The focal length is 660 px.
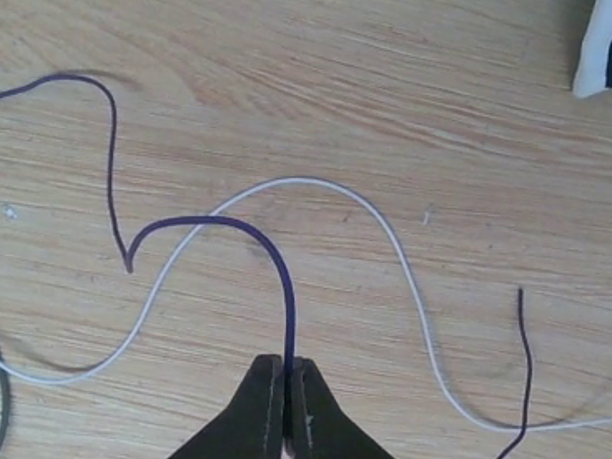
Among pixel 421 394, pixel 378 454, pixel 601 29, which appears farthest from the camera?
pixel 421 394

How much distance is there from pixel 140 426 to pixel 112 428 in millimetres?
12

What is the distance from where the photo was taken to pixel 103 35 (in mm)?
271

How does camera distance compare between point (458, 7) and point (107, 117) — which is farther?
point (458, 7)

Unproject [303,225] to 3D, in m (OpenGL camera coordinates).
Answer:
(-0.001, 0.001, -0.280)

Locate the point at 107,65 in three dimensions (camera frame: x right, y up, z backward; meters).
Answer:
(-0.080, 0.066, -0.271)

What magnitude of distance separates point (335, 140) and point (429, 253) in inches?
2.53

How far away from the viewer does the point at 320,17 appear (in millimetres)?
283

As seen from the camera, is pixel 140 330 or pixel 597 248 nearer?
pixel 140 330

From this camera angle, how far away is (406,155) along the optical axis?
0.287 metres

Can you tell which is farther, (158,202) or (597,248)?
(597,248)

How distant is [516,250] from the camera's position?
293 mm

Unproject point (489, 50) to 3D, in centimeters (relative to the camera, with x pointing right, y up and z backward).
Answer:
(8.0, 7.7, -29.3)

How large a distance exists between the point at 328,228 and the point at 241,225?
0.121 feet

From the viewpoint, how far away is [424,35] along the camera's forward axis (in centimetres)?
28.9

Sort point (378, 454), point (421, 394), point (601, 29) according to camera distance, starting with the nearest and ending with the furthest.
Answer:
point (378, 454)
point (601, 29)
point (421, 394)

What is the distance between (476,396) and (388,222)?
0.291ft

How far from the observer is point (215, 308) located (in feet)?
0.900

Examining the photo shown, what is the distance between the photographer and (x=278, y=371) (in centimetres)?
12.8

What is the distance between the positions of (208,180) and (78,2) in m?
0.087

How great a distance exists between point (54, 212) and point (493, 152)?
189mm

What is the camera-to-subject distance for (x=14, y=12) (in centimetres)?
26.6

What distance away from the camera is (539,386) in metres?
0.294
